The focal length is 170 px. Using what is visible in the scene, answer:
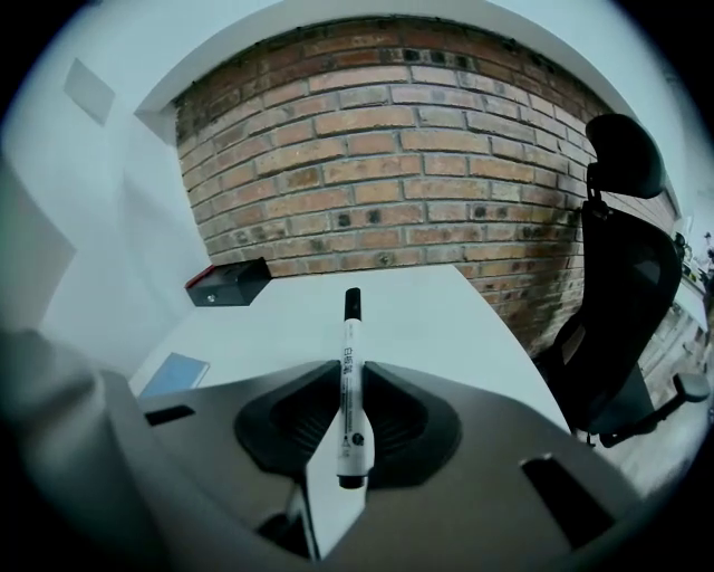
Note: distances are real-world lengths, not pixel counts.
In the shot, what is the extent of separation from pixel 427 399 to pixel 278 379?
71mm

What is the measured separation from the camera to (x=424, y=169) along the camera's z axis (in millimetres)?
348

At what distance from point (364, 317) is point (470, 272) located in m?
0.383

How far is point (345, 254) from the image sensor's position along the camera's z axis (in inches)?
18.44

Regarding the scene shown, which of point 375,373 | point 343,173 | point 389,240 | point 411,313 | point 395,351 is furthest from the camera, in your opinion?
point 389,240

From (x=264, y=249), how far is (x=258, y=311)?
7.84 inches

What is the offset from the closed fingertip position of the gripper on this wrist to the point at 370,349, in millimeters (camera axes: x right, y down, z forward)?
(31, 53, 146)

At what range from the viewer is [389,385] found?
7.8 cm

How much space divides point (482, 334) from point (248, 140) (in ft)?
2.231

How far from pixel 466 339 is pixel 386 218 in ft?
1.067

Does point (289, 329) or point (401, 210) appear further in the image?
point (401, 210)

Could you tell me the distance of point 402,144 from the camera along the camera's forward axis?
1.064 feet

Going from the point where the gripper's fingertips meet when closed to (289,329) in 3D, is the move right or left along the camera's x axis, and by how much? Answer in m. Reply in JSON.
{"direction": "left", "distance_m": 0.123}

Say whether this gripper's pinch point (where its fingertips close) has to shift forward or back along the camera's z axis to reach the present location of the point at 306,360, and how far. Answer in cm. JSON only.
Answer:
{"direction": "forward", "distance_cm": 14.0}

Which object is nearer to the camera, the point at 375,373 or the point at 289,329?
the point at 375,373

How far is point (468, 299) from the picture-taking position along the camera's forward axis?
1.025 ft

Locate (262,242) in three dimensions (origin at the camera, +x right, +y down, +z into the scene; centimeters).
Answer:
(-27.9, -11.5, 46.5)

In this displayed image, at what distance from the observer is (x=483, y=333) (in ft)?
0.774

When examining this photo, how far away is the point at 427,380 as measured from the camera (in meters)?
0.078

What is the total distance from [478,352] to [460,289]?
16.9 centimetres

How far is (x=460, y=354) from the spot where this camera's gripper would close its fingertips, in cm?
20.2

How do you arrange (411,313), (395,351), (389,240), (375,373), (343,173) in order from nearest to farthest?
1. (375,373)
2. (395,351)
3. (411,313)
4. (343,173)
5. (389,240)

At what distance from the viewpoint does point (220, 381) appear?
21.2 cm

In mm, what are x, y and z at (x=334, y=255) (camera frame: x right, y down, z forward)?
(-61, -74, 474)

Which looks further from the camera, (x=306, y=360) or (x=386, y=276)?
(x=386, y=276)

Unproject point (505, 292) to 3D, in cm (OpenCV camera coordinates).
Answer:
(54.0, 3.9, 48.9)

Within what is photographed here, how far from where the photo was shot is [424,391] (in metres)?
0.066
